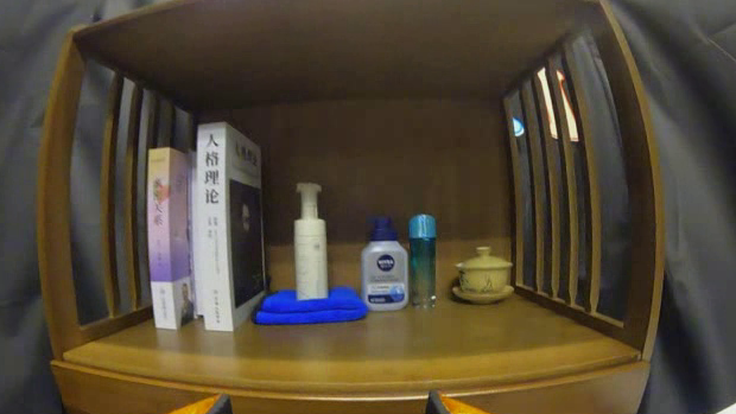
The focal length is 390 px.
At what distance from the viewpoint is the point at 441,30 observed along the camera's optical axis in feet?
1.292

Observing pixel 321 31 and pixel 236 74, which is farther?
pixel 236 74

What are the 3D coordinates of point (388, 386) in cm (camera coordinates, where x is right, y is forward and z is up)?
(1.8, 25.8, -15.0)

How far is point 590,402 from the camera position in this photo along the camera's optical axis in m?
0.238

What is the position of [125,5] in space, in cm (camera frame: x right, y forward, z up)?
(-79.9, 97.0, 83.9)

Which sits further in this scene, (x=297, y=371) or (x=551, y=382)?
(x=297, y=371)

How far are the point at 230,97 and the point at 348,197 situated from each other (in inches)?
10.35

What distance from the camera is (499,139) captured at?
2.077 feet

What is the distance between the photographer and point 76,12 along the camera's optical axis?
0.839 meters

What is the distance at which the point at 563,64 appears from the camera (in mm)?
404

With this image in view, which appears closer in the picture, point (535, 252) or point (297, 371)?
point (297, 371)

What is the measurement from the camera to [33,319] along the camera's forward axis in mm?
586

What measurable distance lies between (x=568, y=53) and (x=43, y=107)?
3.691 ft

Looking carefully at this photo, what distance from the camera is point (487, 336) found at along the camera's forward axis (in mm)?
364

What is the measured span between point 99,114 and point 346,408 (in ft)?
3.282

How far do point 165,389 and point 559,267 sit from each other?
46.9 centimetres

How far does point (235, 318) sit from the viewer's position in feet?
1.321

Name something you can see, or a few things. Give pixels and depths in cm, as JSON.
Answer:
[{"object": "small white bottle", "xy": [385, 266], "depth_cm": 49.8}, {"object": "folded blue cloth", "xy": [311, 307], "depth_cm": 43.8}, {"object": "white pump bottle", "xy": [310, 242], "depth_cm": 50.5}, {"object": "countertop", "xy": [351, 354], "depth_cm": 32.8}, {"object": "lidded cup", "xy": [483, 275], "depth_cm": 50.7}]
